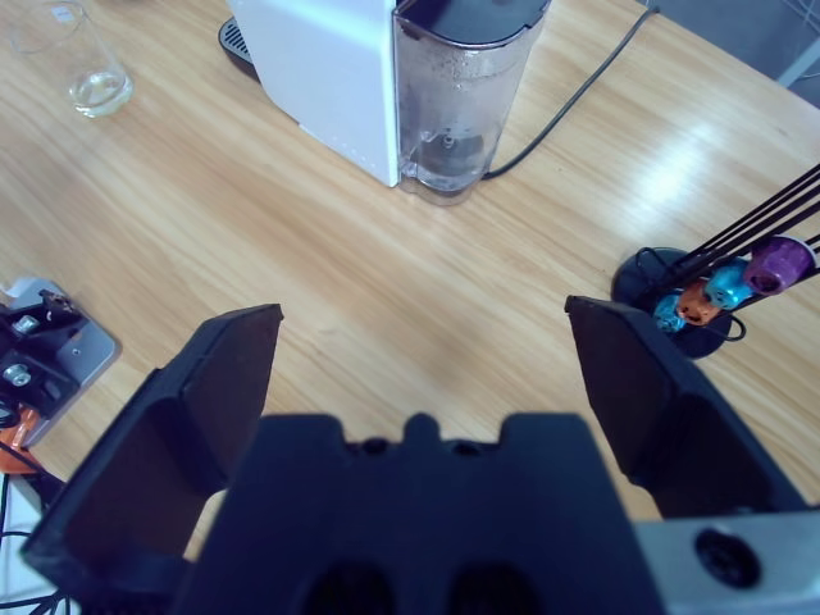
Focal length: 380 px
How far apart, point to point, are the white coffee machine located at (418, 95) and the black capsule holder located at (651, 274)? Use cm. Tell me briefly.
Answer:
Roughly 26cm.
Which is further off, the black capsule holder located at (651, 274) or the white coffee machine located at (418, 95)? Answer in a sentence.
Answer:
It's the black capsule holder.
